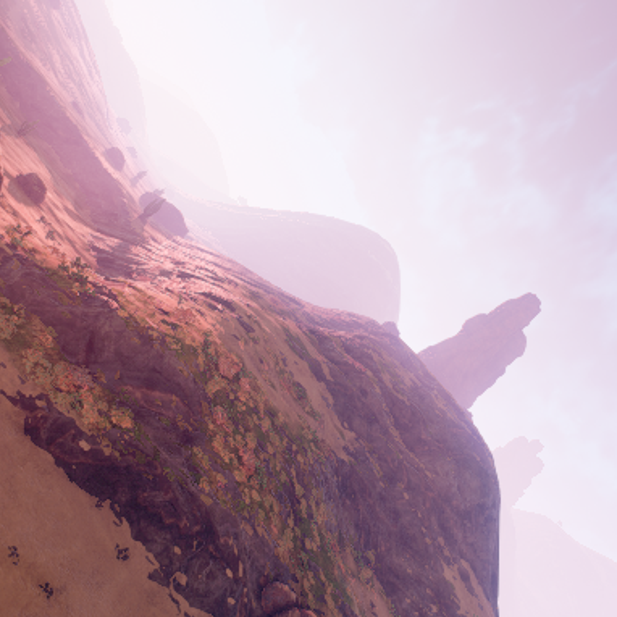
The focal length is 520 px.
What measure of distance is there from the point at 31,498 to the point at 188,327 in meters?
14.8

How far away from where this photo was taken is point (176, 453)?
24.6 meters

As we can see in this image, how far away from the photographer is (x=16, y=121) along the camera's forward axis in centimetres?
5965

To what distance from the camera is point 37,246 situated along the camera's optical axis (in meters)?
26.9

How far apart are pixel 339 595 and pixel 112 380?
18772mm

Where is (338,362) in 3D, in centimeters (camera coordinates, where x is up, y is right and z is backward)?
(-579, 322, -5520)

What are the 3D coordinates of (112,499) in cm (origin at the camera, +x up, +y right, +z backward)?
(-775, -793, -2111)

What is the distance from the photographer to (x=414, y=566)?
42752mm

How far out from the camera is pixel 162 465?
23.4 metres

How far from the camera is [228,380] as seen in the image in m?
31.7

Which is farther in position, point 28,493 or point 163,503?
point 163,503

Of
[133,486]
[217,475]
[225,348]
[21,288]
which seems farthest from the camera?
[225,348]

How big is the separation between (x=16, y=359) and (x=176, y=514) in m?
9.22

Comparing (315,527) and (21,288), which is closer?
(21,288)

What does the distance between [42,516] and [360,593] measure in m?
24.9

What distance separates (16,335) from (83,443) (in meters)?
5.30

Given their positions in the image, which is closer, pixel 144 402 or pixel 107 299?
pixel 144 402

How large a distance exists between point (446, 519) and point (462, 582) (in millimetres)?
5644

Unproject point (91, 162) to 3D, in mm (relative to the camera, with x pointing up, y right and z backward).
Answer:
(19349, -28720, -69255)

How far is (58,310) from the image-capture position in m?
24.5

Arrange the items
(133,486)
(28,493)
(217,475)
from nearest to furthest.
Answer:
(28,493)
(133,486)
(217,475)

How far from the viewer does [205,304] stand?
38771mm

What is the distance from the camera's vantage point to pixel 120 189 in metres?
69.5
